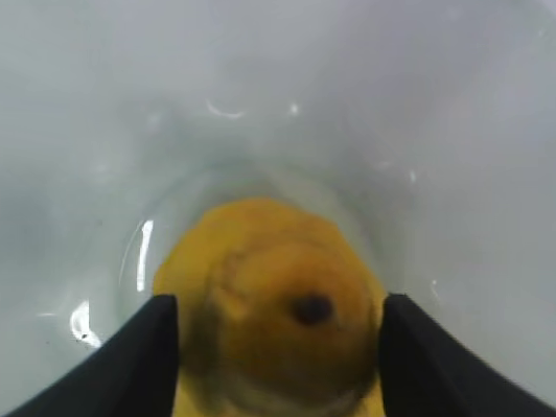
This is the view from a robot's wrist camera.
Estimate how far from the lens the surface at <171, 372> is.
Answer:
11.0 centimeters
